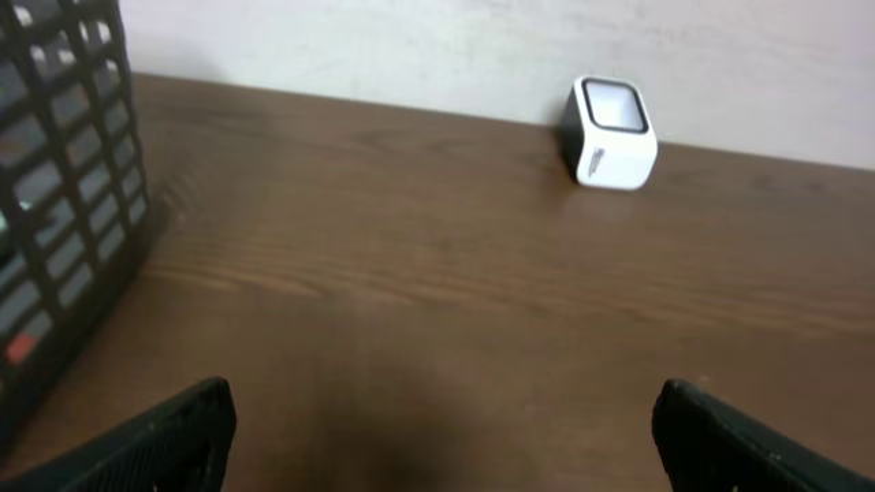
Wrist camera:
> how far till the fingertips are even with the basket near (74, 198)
Around 13.7 cm
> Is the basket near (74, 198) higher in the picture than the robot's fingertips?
Yes
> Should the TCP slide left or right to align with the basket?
Left
